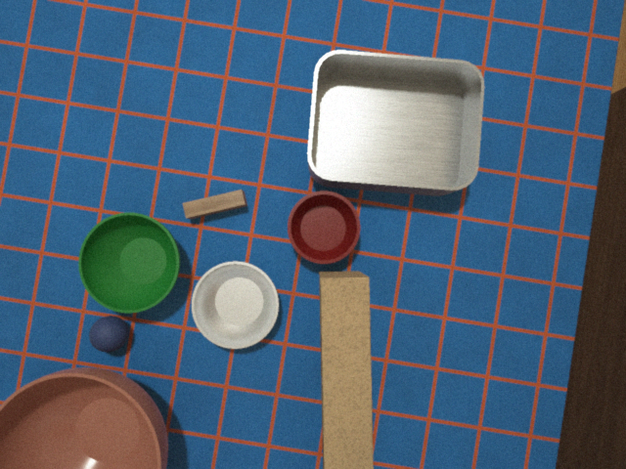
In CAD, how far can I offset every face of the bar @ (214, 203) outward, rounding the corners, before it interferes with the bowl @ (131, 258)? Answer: ~0.024 metres
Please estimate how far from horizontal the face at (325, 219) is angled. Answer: ~0°
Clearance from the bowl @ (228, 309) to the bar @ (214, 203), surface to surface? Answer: ~0.059 metres
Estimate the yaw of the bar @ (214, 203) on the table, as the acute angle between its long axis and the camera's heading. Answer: ~75°
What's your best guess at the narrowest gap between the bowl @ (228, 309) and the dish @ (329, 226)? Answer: ~0.043 metres
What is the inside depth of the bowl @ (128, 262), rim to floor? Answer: ~0.038 metres
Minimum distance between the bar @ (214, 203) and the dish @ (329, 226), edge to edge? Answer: ~0.054 metres
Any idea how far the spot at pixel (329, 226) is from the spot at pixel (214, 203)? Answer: ~0.133 metres
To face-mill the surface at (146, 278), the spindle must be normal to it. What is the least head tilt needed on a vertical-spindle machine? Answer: ~2°
